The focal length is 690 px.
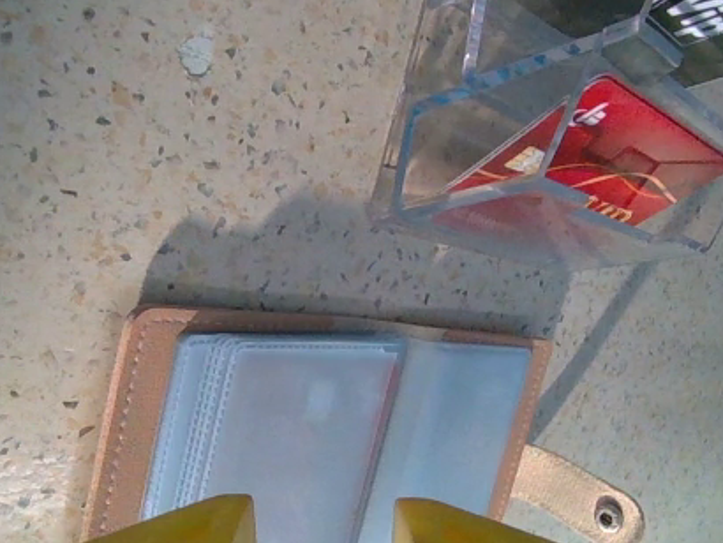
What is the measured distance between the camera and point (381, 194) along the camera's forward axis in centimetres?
18.4

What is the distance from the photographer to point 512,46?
0.17m

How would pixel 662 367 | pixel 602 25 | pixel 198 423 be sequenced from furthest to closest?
pixel 662 367 > pixel 602 25 > pixel 198 423

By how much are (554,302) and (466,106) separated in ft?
0.31

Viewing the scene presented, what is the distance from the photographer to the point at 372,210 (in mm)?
183

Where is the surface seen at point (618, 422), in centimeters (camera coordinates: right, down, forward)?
(11.8, 7.0, 32.3)

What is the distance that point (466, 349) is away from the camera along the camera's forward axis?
209mm

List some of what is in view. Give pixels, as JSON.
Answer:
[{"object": "clear tray", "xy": [447, 106]}]

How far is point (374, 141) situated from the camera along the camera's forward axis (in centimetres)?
17.7

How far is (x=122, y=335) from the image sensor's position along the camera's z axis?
5.42 inches

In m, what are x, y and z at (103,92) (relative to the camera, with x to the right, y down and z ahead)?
(-0.049, -0.034, 0.127)

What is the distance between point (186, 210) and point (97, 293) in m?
0.03

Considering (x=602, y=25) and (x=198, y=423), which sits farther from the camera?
(x=602, y=25)

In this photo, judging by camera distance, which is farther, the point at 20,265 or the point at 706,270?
the point at 706,270

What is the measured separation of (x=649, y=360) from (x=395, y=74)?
0.712 ft

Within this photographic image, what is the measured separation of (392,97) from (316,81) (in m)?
0.03

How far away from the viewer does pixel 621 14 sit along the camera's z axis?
0.544ft

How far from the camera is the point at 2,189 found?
0.12 metres
